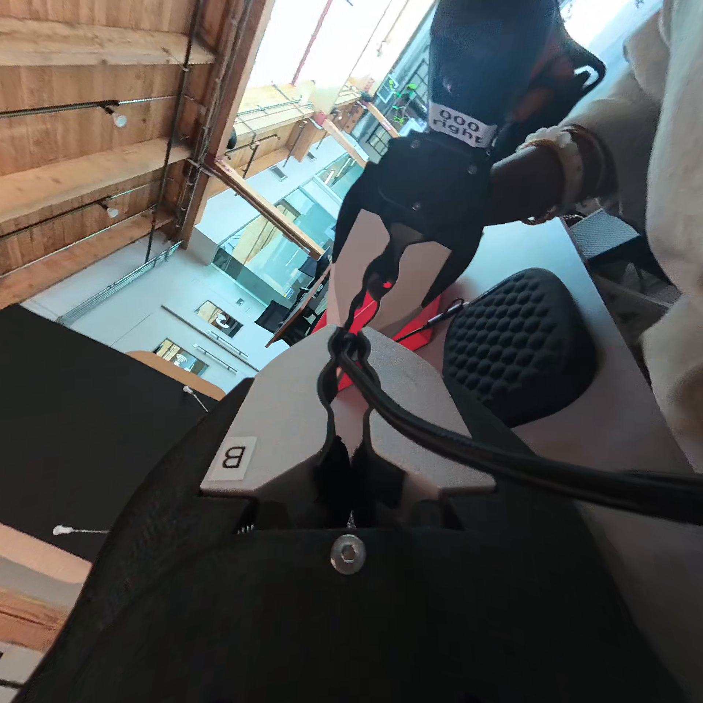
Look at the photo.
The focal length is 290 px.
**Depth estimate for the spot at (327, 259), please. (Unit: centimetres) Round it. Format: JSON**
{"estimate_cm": 312}

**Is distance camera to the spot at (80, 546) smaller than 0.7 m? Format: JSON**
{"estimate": true}

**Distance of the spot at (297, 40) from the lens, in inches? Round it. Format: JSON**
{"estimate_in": 183}

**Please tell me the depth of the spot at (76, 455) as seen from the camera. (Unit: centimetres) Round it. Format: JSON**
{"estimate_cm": 47}

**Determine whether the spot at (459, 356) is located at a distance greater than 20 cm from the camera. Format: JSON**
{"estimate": true}

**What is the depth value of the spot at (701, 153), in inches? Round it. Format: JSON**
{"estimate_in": 4}

